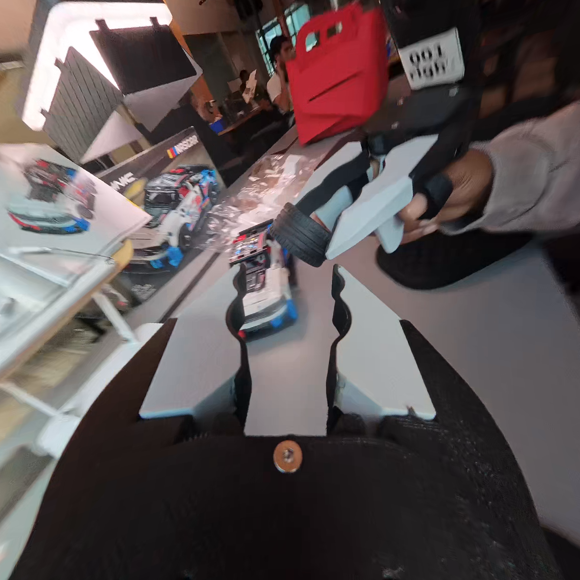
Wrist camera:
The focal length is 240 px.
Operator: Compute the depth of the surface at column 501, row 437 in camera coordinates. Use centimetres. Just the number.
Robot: 5.7
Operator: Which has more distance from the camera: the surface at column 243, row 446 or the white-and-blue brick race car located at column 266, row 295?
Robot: white-and-blue brick race car located at column 266, row 295
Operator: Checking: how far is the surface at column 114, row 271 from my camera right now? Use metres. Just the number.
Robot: 0.368
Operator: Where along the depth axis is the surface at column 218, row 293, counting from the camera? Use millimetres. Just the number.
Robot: 106
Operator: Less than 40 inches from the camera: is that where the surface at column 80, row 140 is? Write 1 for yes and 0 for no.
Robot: 1
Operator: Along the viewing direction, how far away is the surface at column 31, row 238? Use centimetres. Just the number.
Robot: 30.4
